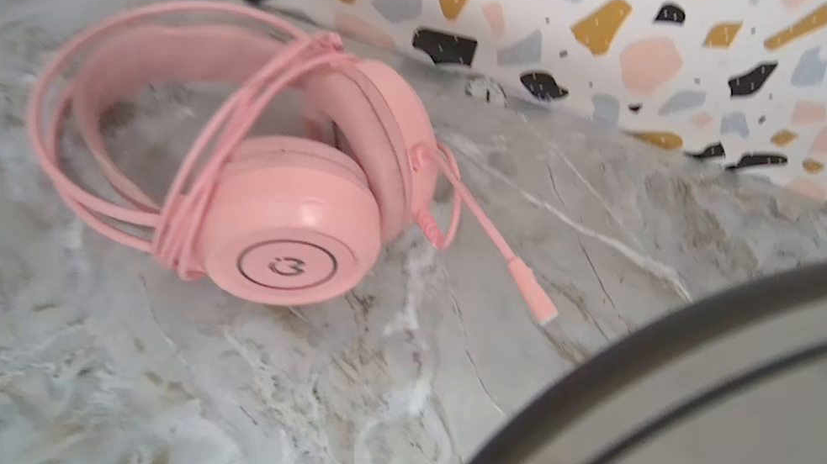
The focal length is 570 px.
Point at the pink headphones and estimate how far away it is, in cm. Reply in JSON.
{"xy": [278, 216], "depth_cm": 27.0}
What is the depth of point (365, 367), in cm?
34.3
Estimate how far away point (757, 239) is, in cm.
52.5
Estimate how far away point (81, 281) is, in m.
0.309
